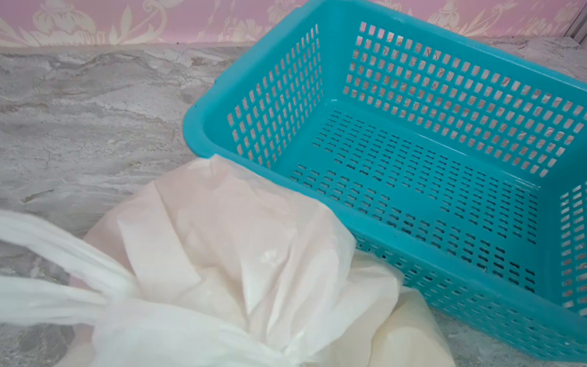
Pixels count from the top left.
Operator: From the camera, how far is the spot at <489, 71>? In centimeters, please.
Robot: Close to 33.4 centimeters.
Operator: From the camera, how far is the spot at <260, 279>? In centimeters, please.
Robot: Close to 12.2 centimeters.
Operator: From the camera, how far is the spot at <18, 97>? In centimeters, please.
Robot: Close to 38.7 centimeters.
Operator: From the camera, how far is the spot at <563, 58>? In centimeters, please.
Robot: Close to 55.5 centimeters.
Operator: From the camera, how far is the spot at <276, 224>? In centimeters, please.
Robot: Close to 14.2 centimeters.
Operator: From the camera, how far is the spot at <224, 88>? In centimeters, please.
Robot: Close to 25.4 centimeters.
